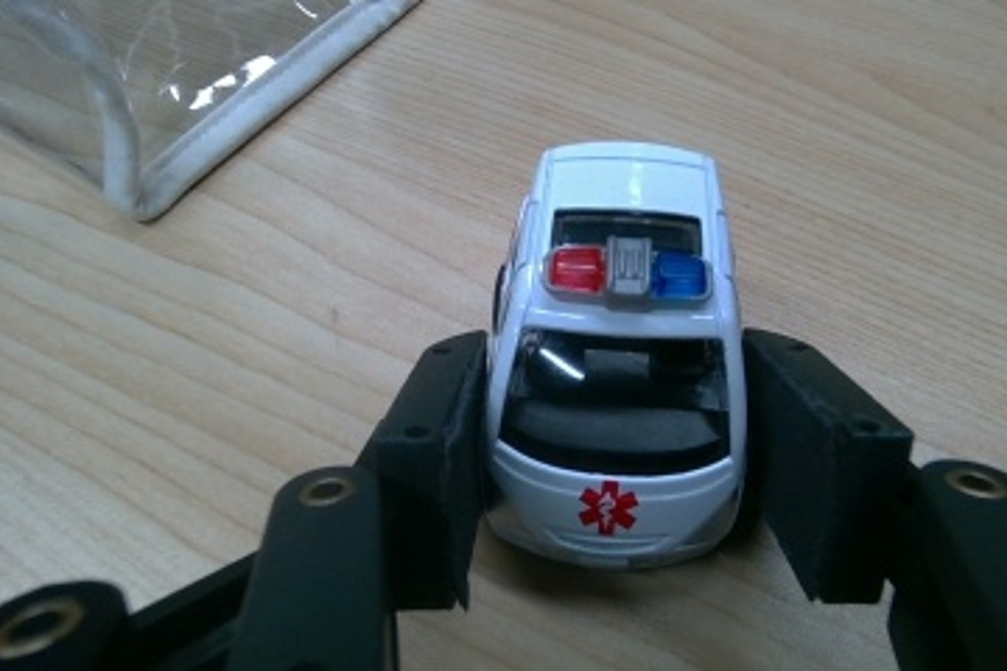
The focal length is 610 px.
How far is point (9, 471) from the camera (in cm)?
10.8
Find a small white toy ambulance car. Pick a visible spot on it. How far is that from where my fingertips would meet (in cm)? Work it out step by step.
Where the fingertips would meet: at (612, 370), depth: about 11.2 cm
Small white toy ambulance car: at (616, 387), depth: about 7.9 cm
Ahead = object depth - fingertip depth = 7.9 - 11.2 = -3.3 cm
Right of the fingertips: about -0.2 cm
Down from the fingertips: about 0.0 cm
Straight-line distance = sqrt(ahead^2 + right^2 + down^2) = sqrt((-3.3)^2 + (-0.2)^2 + 0.0^2) = 3.3 cm
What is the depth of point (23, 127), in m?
0.155
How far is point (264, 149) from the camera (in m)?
0.151
